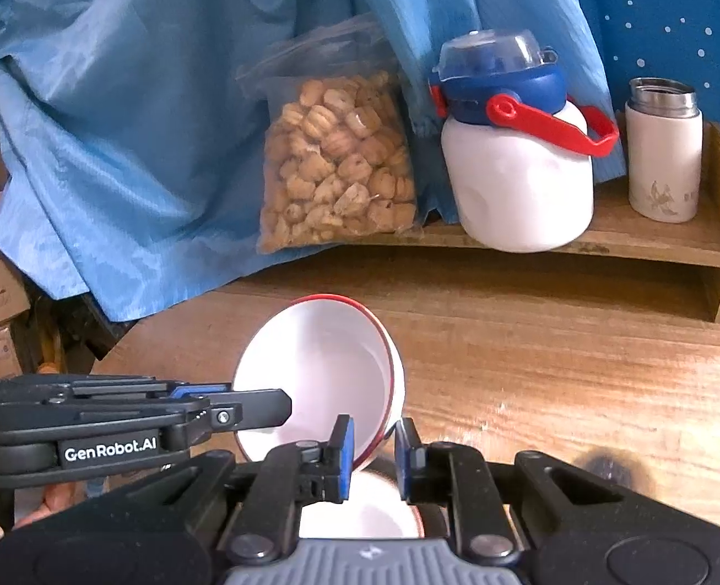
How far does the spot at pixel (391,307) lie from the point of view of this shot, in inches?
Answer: 15.7
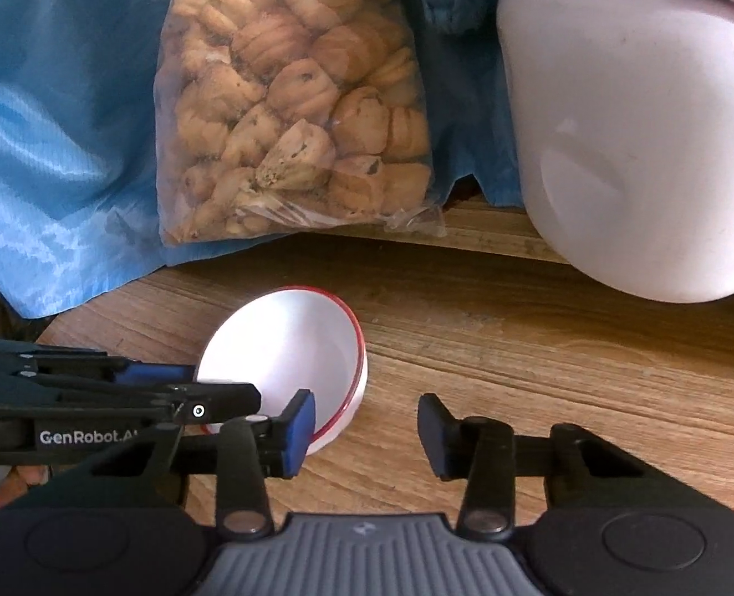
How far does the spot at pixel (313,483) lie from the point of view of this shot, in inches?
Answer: 7.0
